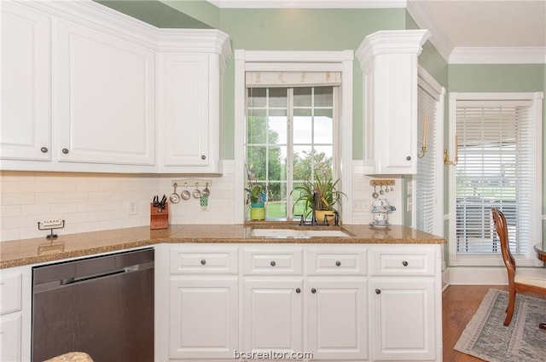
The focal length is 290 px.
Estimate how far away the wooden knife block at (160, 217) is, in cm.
235.0
